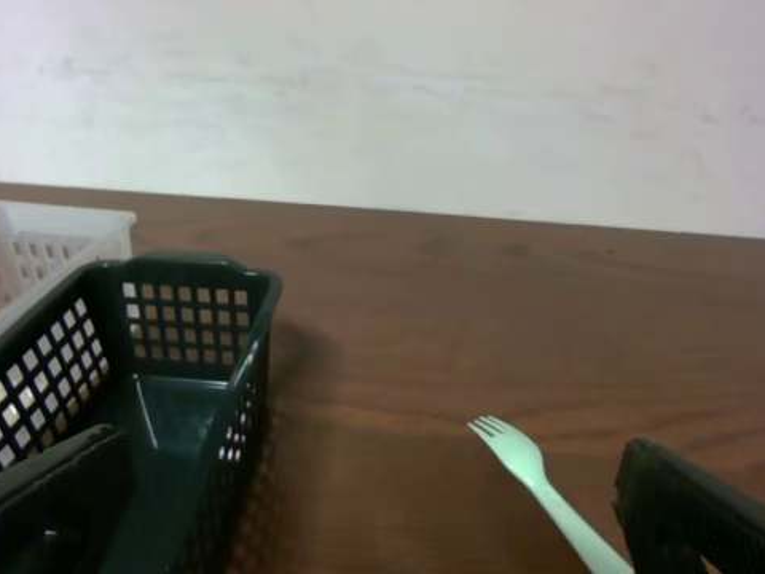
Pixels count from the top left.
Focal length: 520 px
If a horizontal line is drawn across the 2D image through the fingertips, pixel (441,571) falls below it.
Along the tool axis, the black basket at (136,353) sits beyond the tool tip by 0.223 m.
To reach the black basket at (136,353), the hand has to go left.
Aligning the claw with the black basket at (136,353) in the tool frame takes 0.159 m to the left and 0.114 m down.
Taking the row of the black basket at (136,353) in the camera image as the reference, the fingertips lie below it.
